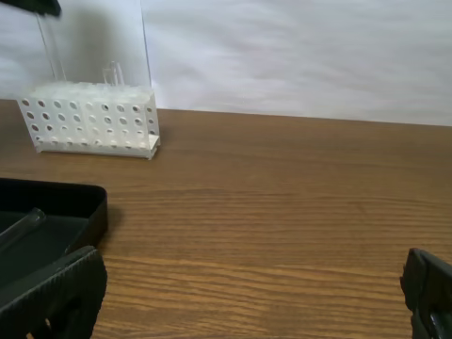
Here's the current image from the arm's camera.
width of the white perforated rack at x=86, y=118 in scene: 10.2 cm
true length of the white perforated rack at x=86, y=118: 18.8 cm
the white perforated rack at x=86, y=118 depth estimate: 43.9 cm
